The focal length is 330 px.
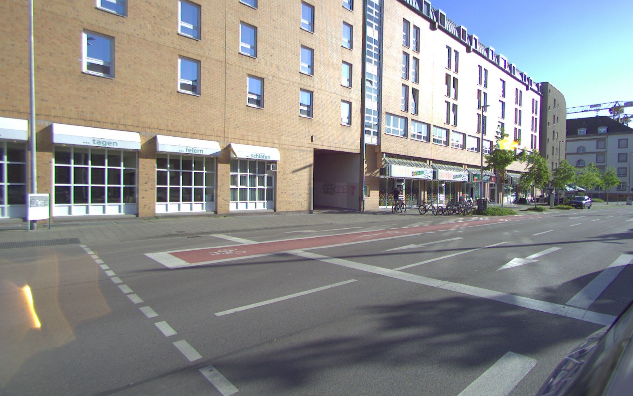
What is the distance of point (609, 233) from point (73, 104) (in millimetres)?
22055

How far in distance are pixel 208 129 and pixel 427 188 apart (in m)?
23.3

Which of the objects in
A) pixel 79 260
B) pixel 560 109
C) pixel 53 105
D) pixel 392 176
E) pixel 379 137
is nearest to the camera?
pixel 79 260

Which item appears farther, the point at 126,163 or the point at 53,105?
the point at 126,163

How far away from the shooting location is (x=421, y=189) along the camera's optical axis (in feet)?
107

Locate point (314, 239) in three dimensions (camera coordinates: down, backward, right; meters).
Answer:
(1.44, -10.87, 0.06)

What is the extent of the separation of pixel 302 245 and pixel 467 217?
51.8 ft

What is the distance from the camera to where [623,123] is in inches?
2979

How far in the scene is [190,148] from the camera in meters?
16.3

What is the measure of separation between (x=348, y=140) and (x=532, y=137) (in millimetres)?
42072

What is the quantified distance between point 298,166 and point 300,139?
168 centimetres

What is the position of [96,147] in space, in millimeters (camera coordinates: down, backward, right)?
(-1978, -14282, -9433)

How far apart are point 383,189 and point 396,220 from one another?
9.99 m

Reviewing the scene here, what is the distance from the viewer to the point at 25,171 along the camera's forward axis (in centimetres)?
1270

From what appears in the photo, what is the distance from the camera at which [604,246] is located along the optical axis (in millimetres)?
9626

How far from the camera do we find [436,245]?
9.67m

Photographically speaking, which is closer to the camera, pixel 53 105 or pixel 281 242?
pixel 281 242

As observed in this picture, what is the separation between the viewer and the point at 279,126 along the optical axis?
20285 millimetres

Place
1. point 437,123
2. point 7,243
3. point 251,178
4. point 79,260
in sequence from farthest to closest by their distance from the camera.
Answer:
1. point 437,123
2. point 251,178
3. point 7,243
4. point 79,260

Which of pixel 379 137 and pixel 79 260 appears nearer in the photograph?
pixel 79 260

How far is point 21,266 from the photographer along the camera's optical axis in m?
6.74

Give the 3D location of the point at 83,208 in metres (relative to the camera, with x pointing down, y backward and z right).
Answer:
(0.59, -14.08, -9.82)

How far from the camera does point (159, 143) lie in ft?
50.6
